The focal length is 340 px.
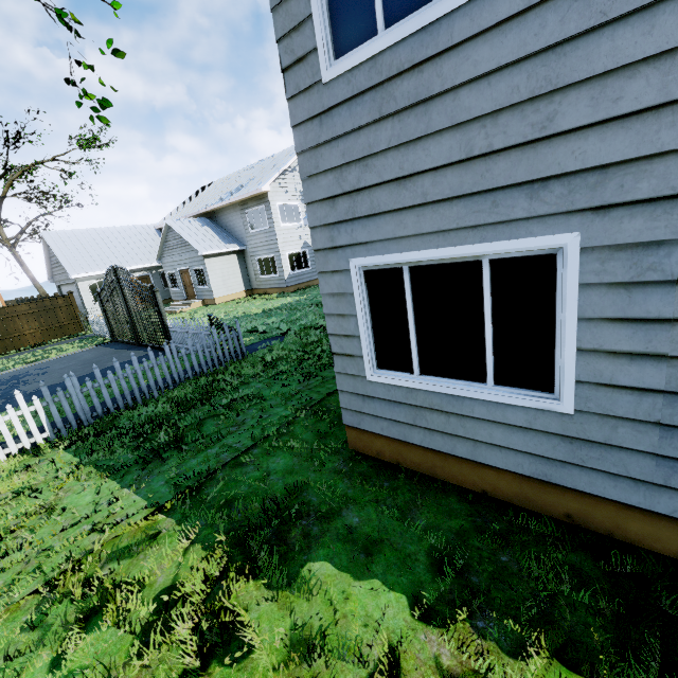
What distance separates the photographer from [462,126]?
101 inches

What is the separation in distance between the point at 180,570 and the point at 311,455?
1952 millimetres

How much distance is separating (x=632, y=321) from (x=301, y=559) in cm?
331

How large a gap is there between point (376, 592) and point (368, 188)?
139 inches

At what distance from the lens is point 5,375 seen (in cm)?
1355

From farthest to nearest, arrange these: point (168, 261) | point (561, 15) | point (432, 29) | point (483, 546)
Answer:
point (168, 261) → point (483, 546) → point (432, 29) → point (561, 15)

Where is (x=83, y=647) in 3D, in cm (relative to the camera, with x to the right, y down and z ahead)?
(-204, 246, 270)

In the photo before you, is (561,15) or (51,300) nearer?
(561,15)

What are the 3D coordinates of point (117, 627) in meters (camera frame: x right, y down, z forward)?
(-1.84, 2.40, 2.81)

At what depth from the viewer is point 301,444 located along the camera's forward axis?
5.00m

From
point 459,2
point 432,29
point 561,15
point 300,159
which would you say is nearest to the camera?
point 561,15

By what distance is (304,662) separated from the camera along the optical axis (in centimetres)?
238

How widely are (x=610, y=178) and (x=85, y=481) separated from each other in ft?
22.7

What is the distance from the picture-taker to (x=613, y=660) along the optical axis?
2107mm

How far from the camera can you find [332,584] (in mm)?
2725

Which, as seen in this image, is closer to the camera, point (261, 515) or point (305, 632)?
point (305, 632)

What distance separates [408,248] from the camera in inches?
124

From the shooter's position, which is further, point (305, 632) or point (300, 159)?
point (300, 159)

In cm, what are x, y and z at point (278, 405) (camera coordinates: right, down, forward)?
(-115, 125, 638)

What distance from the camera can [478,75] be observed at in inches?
94.3

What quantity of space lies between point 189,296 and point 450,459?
2433cm

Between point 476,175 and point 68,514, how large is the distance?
5977 millimetres

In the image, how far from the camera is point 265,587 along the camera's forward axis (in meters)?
2.96
